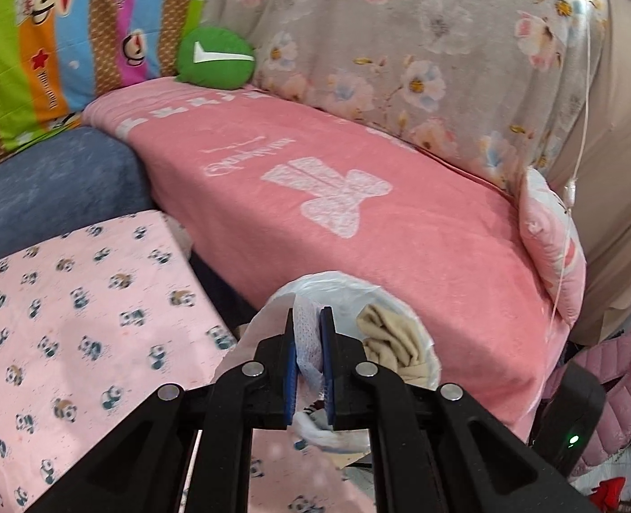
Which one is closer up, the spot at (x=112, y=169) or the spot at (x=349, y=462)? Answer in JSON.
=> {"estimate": "spot at (x=349, y=462)"}
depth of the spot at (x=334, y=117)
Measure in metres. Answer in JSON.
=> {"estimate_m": 0.948}
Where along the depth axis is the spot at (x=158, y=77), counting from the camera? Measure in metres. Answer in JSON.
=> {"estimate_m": 0.830}
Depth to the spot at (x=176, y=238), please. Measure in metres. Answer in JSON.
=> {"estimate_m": 0.540}
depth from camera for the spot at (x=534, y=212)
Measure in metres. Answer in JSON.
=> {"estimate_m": 0.524}
